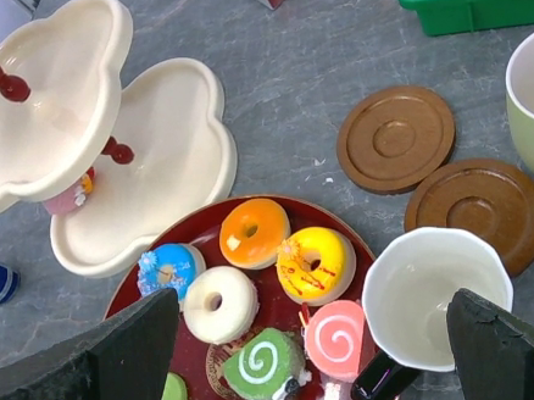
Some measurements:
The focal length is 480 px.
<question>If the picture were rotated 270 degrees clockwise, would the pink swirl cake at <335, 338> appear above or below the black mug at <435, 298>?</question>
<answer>Below</answer>
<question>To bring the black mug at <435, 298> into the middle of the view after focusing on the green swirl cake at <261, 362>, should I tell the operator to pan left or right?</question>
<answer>Right</answer>
